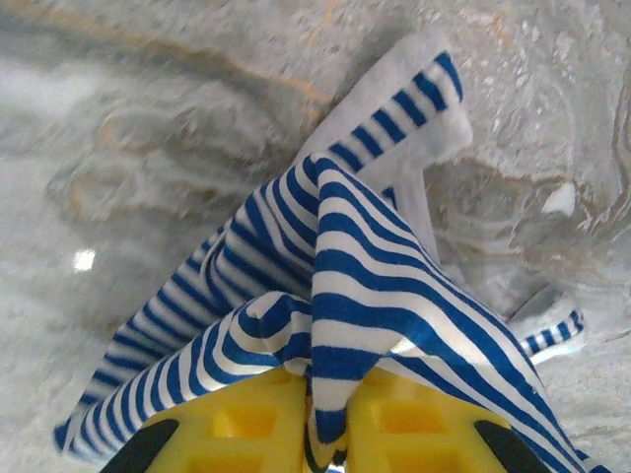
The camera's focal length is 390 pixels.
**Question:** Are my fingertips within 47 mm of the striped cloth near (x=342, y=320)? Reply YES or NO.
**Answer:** YES

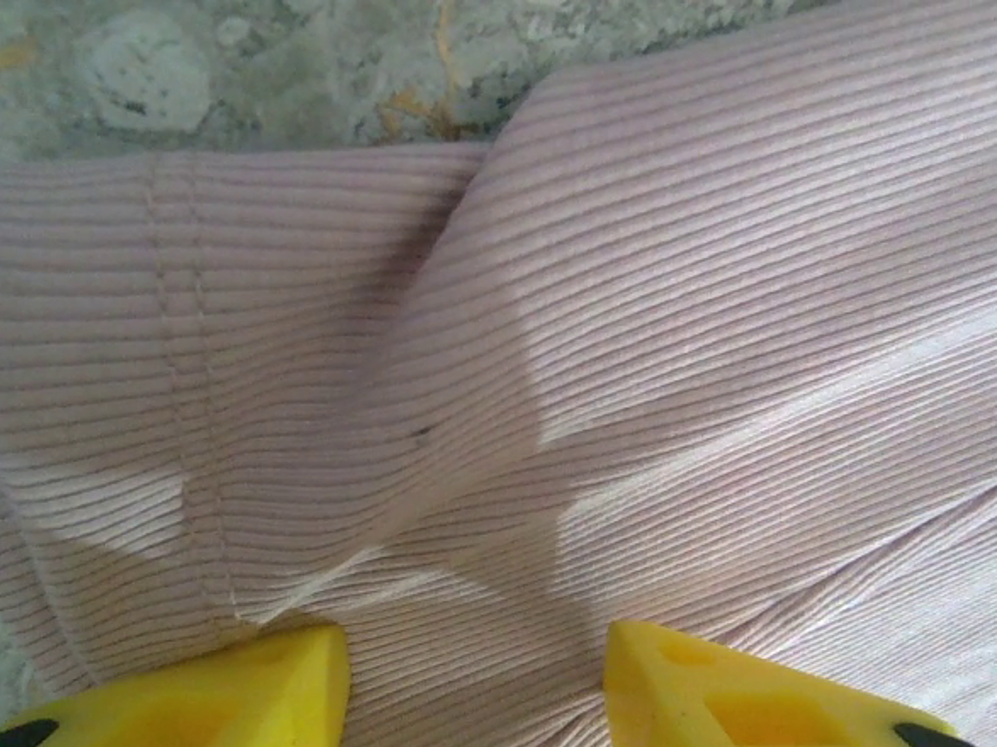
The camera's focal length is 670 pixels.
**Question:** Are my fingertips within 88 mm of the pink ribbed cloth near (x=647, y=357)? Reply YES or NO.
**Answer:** YES

